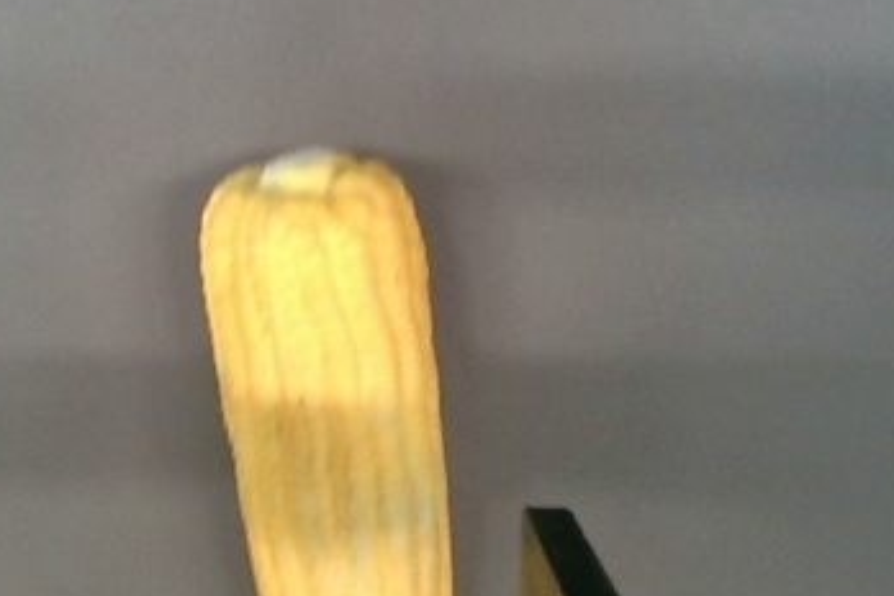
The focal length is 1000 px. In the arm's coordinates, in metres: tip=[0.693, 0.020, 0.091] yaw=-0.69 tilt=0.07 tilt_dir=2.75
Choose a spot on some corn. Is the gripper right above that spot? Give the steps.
Corn: at (309, 240)
Where the gripper would land: (264, 417)
Offset right in the image ~ 0.009 m
Offset up in the image ~ 0.039 m
Image right, in the arm's axes = (cos(yaw), sin(yaw)) = (cos(-0.69), sin(-0.69)) = (0.771, -0.637)
Image up, in the arm's axes = (-sin(yaw), cos(yaw)) = (0.637, 0.771)
Move = offset right * image right + offset up * image up = 0.009 * (0.771, -0.637) + 0.039 * (0.637, 0.771) = (0.032, 0.024) m
Goal = tip + move = (0.693, 0.020) + (0.032, 0.024) = (0.725, 0.044) m
Distance to move = sqrt(0.032**2 + 0.024**2) = 0.040 m
Lined up (within 0.02 m)? 0.040 >= 0.02, so no
